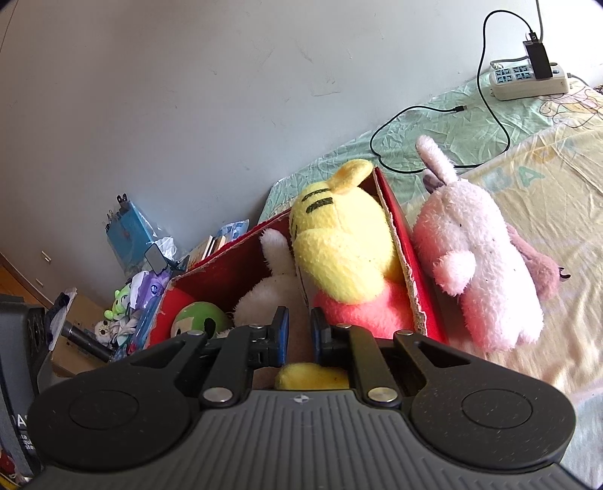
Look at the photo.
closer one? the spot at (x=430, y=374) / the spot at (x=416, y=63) spot at (x=430, y=374)
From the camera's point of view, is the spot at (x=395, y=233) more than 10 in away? no
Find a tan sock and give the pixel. tan sock not visible
